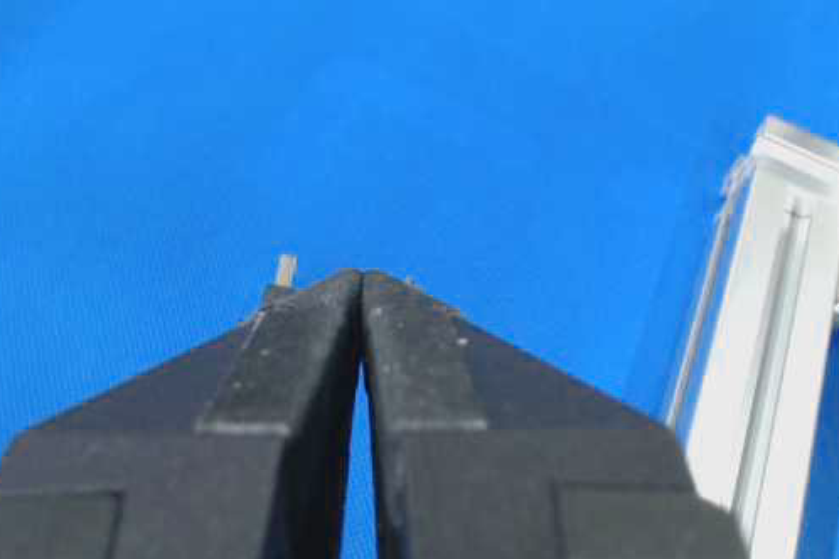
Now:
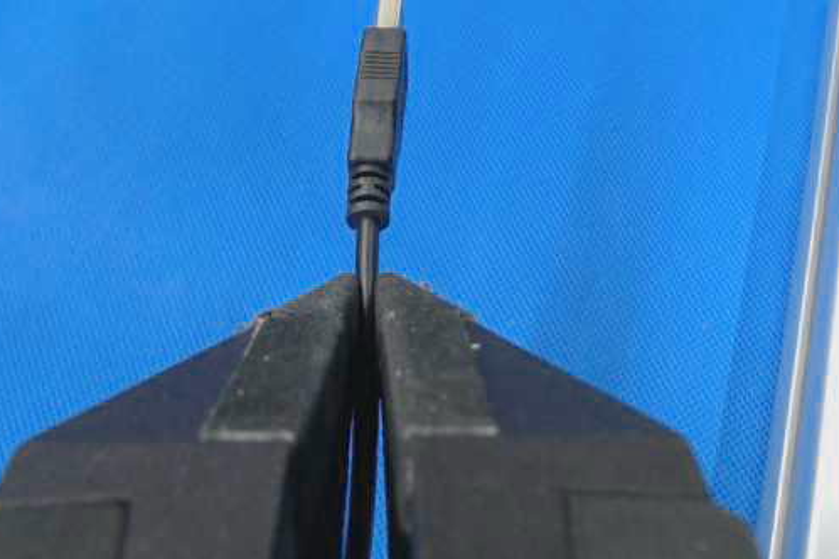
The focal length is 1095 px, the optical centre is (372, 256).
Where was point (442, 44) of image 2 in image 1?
[373, 200]
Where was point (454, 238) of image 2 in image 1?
hidden
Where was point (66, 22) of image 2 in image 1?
[40, 111]
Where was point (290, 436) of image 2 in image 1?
on the gripper
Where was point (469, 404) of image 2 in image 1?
on the gripper
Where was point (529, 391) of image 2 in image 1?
on the gripper
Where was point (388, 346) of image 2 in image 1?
on the gripper
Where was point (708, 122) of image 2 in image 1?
[593, 311]
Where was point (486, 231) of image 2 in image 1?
hidden
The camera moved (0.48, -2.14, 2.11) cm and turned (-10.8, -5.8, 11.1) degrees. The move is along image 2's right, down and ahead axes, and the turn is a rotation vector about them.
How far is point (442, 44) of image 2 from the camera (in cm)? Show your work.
Same point in image 1: (373, 200)
Lens distortion: small
Corrected for the turn = (373, 200) rotated by (10.8, 5.8, -11.1) degrees = (454, -21)
Parallax in y = -21 − 44 = -65 px
Pixels from centre = -21 − 256 = -277 px
Depth = (focal length × move down − pixels from centre × move ahead) ÷ parallax = (1095 × (-2.14) − (-277) × 2.11) ÷ (-65) = (-2343.3 − (-584.47)) ÷ (-65) = -1758.83 ÷ (-65) = 27.1 cm
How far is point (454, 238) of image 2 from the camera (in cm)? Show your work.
Same point in image 1: hidden, so can't triangulate
Estimated depth ≈ 24.4 cm
